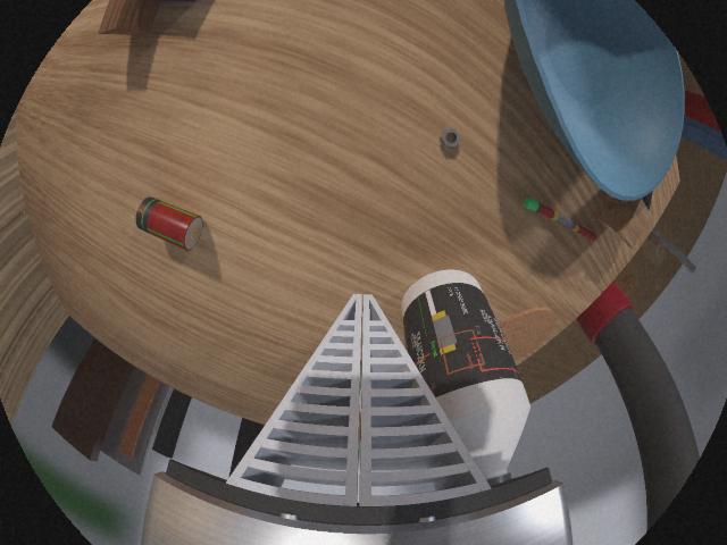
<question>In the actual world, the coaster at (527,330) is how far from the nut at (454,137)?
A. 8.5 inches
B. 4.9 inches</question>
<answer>A</answer>
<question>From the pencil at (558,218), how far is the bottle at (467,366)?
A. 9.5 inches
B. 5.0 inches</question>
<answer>B</answer>
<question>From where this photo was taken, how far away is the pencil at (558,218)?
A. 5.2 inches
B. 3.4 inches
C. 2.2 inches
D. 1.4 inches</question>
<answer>A</answer>
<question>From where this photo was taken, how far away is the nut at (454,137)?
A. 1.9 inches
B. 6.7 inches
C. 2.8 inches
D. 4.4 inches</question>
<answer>D</answer>
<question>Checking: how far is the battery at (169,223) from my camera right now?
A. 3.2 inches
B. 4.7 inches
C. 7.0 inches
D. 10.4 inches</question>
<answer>B</answer>
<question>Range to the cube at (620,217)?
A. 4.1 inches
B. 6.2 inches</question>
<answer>A</answer>
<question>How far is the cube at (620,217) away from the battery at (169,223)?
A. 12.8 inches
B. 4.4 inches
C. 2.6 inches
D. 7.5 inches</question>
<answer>A</answer>
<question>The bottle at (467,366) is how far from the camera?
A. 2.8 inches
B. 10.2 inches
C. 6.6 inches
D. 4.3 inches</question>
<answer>D</answer>
